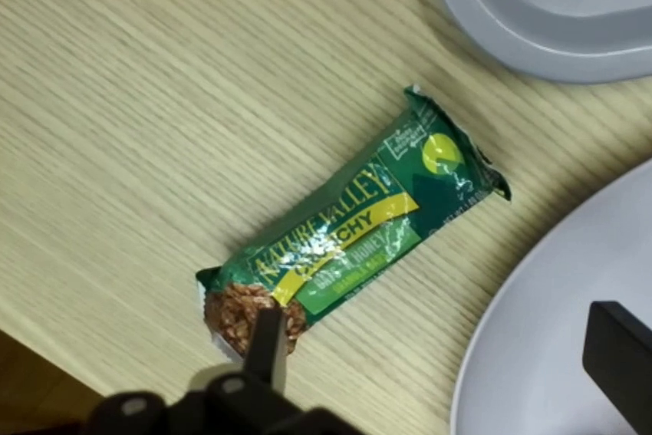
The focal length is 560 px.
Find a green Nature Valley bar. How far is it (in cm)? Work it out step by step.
Position in the image: (347, 223)
Endpoints: (219, 350), (467, 135)
Size in pixels = sqrt((467 - 219)**2 + (350 - 135)**2) = 328 px
Real size ~ 13.1 cm
Distance = focal length * real size / size in pixels = 560 * 13.1 / 328 = 22.4 cm
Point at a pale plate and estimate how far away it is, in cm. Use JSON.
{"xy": [524, 301], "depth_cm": 22.6}
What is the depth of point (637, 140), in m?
0.206
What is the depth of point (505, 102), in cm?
20.8
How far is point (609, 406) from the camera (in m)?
0.242
